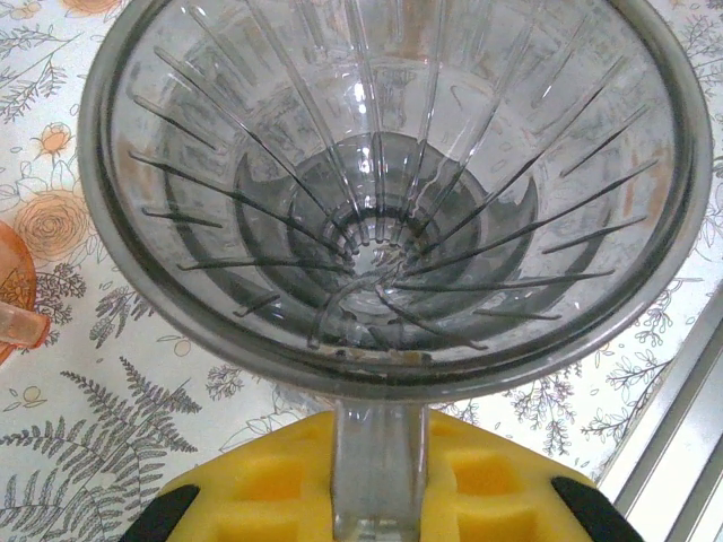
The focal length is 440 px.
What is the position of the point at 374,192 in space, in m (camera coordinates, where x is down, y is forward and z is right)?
(-0.028, 0.154, 0.003)

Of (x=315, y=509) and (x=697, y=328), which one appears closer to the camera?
(x=315, y=509)

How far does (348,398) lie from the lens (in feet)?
0.20

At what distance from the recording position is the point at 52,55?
27.5 centimetres

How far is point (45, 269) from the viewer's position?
0.23m

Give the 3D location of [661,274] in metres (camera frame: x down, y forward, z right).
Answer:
(0.001, 0.068, 0.047)

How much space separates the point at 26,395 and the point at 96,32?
8.98 inches

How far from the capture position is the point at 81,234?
24.1 cm

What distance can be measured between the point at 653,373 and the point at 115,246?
0.896ft

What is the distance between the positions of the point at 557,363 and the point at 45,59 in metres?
0.34

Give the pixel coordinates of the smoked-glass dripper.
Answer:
(385, 203)

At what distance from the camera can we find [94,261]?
0.24 meters

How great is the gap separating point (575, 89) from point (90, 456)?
0.809ft

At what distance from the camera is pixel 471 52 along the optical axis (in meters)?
0.12

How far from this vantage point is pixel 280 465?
0.07 meters

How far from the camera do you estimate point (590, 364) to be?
0.795ft

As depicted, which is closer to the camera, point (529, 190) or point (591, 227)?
point (591, 227)

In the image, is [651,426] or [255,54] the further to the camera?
[651,426]
